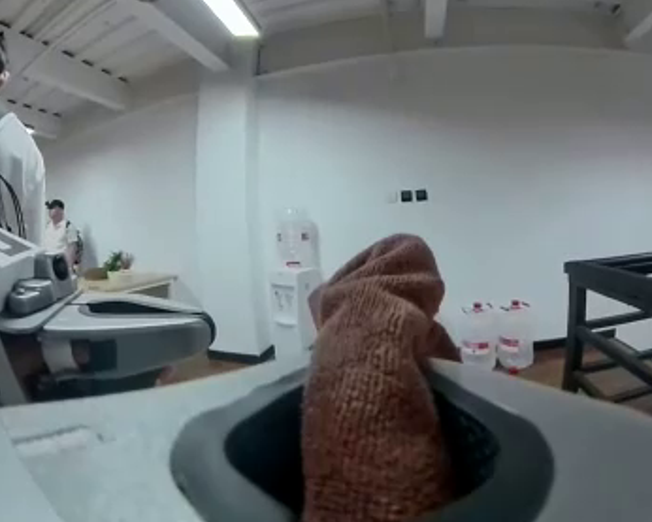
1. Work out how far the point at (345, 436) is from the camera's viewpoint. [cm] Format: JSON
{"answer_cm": 6.8}
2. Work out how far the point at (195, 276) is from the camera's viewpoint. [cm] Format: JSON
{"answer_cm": 262.6}
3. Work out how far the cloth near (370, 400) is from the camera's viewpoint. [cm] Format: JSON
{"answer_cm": 7.2}
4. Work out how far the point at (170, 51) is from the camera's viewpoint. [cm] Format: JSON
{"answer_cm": 217.1}
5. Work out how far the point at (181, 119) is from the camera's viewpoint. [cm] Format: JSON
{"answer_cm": 245.5}
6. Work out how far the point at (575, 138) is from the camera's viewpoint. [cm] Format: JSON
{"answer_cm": 154.4}
